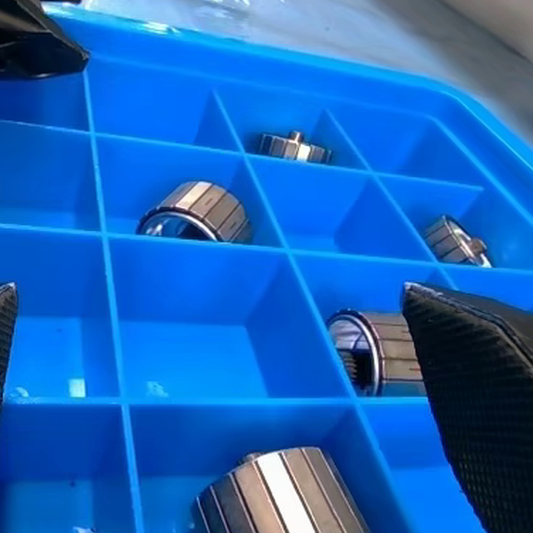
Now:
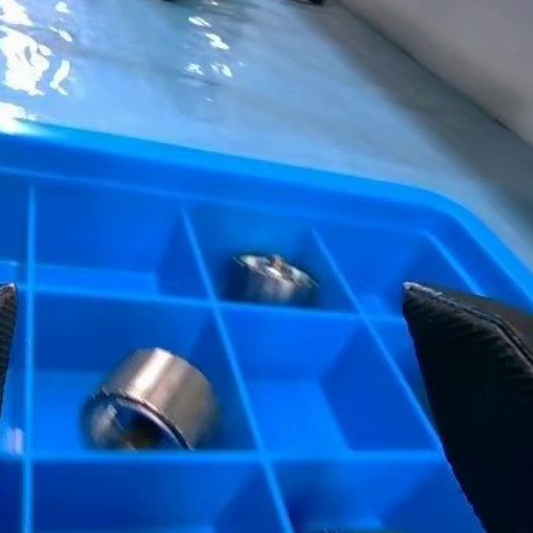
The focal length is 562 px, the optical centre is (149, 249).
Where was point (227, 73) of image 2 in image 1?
[248, 2]
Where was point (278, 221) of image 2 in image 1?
[298, 101]
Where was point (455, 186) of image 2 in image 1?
hidden
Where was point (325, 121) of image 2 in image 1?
[341, 44]
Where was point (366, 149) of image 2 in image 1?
[381, 68]
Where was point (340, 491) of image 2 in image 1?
[352, 300]
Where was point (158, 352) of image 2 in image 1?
[198, 187]
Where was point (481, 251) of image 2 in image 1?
[480, 127]
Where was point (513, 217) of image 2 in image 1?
[521, 129]
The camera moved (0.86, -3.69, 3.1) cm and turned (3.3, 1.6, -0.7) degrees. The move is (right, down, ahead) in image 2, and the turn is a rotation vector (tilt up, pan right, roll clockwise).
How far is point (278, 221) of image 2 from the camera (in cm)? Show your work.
In image 1: (298, 101)
Lens distortion: small
Corrected for the turn = (298, 101) rotated by (-3.3, -1.6, 0.7) degrees = (281, 138)
Parallax in y = 138 - 221 = -83 px
Pixels from centre = 138 - 249 = -111 px
Depth = (focal length × move down - pixels from centre × move ahead) / parallax = (562 × (-3.69) - (-111) × 3.1) / (-83) = (-2073.78 - (-344.1)) / (-83) = -1729.68 / (-83) = 20.8 cm
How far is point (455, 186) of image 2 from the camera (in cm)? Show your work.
In image 1: hidden, so can't triangulate
Estimated depth ≈ 38.4 cm
